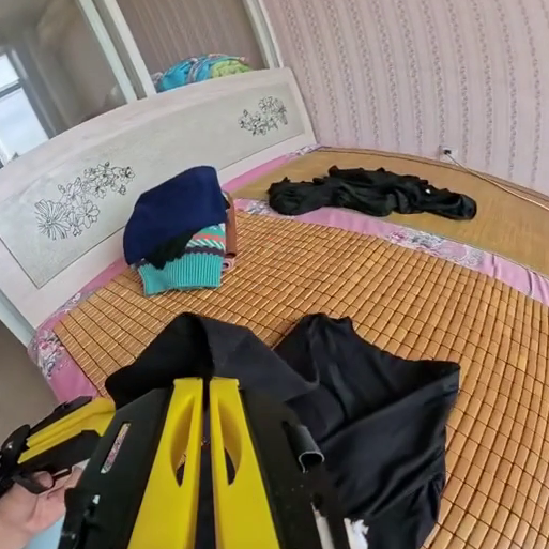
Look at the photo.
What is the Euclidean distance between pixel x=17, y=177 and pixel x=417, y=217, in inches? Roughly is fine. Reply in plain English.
The Euclidean distance from pixel x=17, y=177 to pixel x=417, y=217 measures 52in.
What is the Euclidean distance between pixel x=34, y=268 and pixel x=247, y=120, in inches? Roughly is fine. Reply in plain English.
The Euclidean distance from pixel x=34, y=268 to pixel x=247, y=120 measures 47in.
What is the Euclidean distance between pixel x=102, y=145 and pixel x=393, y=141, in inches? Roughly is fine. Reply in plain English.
The Euclidean distance from pixel x=102, y=145 to pixel x=393, y=141 measures 58in.
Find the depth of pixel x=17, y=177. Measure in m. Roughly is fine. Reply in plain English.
Pixel x=17, y=177 appears at a camera distance of 0.78m.
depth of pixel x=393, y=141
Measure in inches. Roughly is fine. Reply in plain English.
Looking through the camera, pixel x=393, y=141 is about 66in away.
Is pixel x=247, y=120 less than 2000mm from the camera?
yes
